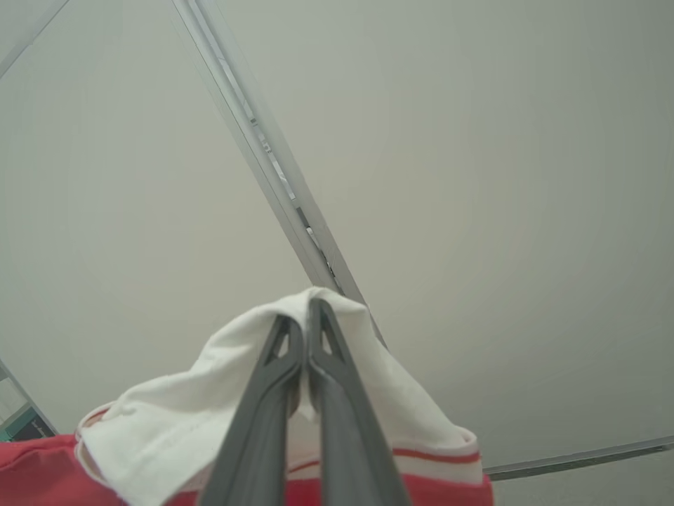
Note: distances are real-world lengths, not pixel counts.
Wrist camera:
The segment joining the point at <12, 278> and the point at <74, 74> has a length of 55.3cm.
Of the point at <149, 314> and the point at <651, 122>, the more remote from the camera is the point at <149, 314>.
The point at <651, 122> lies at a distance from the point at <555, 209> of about 16.2cm.
